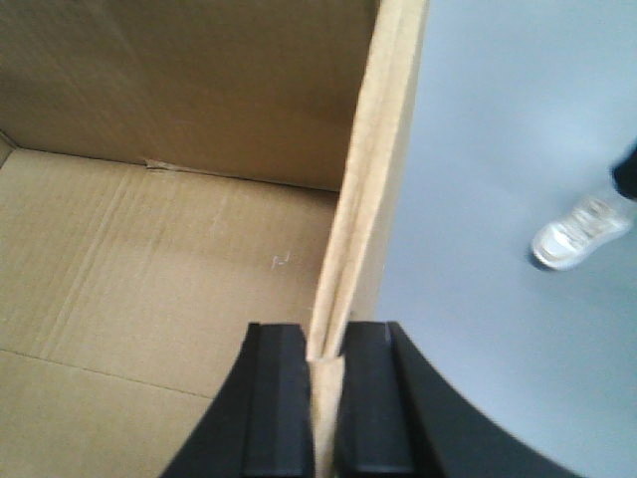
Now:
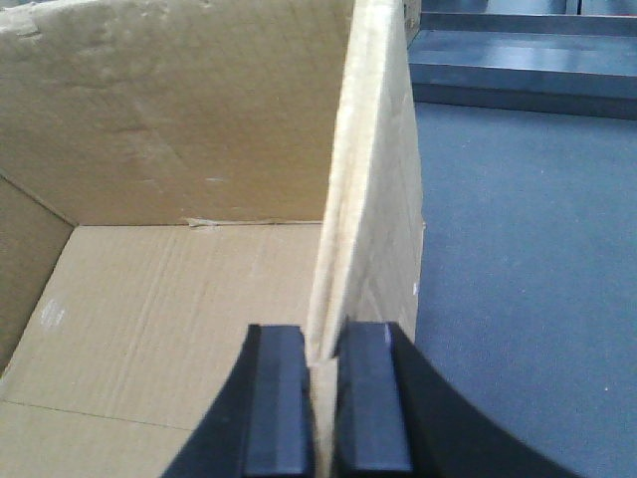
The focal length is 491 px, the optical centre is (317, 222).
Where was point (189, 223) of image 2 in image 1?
[147, 164]
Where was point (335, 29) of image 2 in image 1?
out of view
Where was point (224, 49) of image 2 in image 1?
out of view
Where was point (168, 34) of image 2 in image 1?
out of view
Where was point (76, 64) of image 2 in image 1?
out of view
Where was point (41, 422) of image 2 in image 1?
out of view
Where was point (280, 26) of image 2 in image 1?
out of view
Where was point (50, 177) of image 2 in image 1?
out of view
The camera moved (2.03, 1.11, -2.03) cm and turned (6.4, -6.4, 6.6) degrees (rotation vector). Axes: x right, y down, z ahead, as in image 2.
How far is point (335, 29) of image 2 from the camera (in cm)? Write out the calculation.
In image 1: out of view, so can't triangulate
Depth by eye ≈ 21.7 cm
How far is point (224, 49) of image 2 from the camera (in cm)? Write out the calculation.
In image 1: out of view, so can't triangulate
Depth by eye ≈ 24.1 cm
